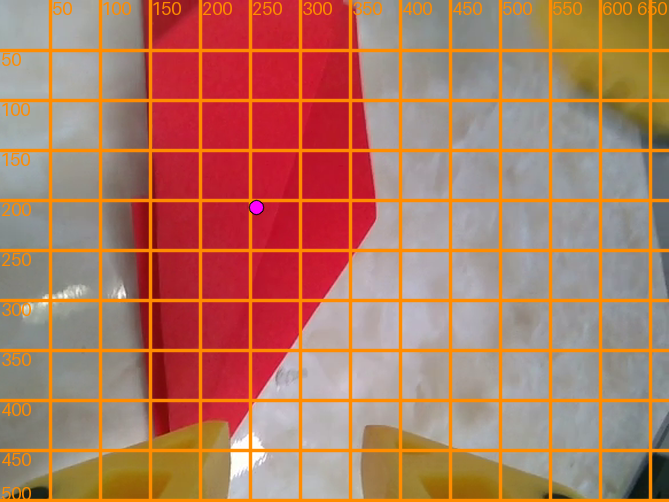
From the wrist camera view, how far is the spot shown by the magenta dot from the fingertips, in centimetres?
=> 8.8
